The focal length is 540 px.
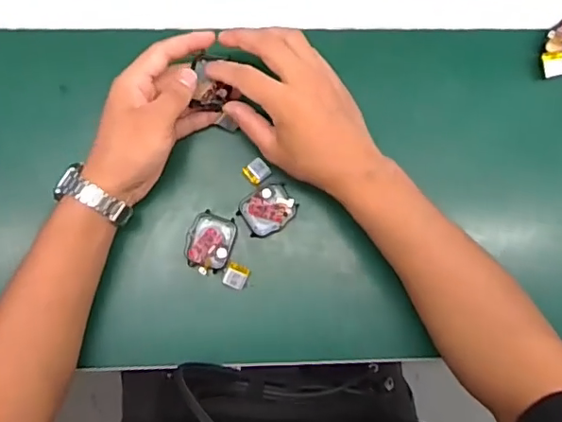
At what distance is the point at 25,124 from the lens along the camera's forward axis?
1.539 feet

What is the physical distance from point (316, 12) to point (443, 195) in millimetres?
208

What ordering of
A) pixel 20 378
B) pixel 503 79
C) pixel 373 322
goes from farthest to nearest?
1. pixel 503 79
2. pixel 373 322
3. pixel 20 378

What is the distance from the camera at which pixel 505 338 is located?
0.380 m

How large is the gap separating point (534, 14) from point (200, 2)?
0.312 metres

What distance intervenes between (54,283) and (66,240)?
1.28 inches

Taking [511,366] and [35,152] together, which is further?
[35,152]

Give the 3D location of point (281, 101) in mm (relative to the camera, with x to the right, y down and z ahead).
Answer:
(0, -80, 397)

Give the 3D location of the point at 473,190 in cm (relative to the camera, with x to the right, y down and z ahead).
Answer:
(18.0, -1.9, 51.1)

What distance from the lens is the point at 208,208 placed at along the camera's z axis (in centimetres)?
46.3

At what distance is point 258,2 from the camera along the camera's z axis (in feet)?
1.688

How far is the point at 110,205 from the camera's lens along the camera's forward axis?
1.323 feet

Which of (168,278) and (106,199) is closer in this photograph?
(106,199)

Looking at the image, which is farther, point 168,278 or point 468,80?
point 468,80

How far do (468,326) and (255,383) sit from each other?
172mm

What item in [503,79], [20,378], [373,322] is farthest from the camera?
[503,79]

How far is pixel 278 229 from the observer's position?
46.6 centimetres

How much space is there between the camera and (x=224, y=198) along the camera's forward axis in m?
0.468

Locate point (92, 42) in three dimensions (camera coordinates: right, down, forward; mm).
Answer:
(-168, -150, 477)

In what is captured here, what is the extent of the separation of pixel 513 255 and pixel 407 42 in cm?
21.7

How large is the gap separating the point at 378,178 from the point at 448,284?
93mm

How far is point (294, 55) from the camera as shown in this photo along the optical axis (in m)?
0.405

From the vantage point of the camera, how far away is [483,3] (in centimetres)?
51.3
